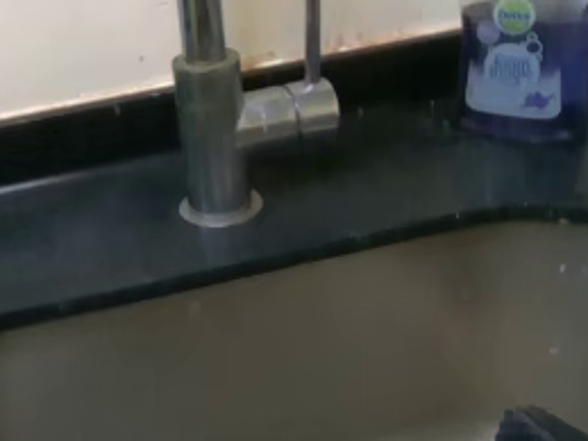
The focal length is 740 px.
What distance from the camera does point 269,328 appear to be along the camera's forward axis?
313 millimetres

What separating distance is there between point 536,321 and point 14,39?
0.266 meters

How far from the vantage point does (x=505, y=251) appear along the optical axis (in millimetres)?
338

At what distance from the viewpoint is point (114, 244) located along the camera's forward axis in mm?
316

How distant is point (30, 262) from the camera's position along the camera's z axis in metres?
0.307

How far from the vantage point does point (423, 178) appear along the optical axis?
1.148 ft

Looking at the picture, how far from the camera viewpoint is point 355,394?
0.332 meters

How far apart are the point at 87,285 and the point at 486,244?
0.168 metres

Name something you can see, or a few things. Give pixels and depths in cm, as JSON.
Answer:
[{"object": "soap bottle", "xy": [532, 42], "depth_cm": 35.6}]

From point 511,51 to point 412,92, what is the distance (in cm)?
5.9

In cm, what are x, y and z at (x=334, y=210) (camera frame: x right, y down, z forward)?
(1.6, -0.5, 33.2)

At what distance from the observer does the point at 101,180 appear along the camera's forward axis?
356mm

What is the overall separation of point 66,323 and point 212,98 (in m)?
0.109

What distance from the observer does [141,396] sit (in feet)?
0.997

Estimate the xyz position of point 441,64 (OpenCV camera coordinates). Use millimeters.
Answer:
(73, -81, 401)
